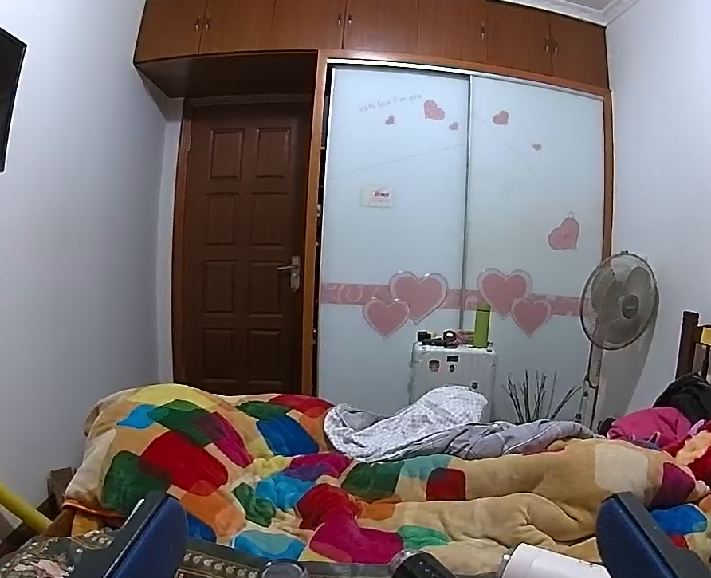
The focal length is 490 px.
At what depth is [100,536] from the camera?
68.3 centimetres

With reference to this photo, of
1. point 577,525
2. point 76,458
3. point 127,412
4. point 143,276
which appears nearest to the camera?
point 577,525

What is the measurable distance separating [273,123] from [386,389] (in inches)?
68.81

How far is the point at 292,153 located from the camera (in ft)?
9.558

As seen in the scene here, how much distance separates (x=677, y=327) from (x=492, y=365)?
0.829 meters

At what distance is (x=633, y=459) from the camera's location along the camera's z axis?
805 millimetres

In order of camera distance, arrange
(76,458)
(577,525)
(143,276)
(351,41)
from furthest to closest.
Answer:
(143,276) → (351,41) → (76,458) → (577,525)

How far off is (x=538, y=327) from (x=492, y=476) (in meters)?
1.610

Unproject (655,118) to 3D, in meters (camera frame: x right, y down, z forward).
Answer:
(1.364, -0.852, 1.886)

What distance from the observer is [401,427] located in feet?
4.022

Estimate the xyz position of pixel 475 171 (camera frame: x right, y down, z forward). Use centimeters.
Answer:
(58.3, -59.3, 234.5)

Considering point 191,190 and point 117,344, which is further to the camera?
point 191,190

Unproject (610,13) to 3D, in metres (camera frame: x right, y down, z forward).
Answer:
(1.372, -1.616, 2.178)

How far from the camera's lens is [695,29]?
148.4cm

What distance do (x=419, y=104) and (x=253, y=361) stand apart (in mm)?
1762

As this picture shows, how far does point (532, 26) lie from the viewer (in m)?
2.284

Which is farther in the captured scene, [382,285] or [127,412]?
[382,285]

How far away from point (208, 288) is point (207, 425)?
203.2cm

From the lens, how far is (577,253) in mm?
2360

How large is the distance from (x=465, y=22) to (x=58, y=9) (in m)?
1.930

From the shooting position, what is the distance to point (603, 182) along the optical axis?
7.712ft

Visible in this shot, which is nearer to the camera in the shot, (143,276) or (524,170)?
(524,170)

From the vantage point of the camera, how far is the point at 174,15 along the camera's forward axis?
7.357 feet
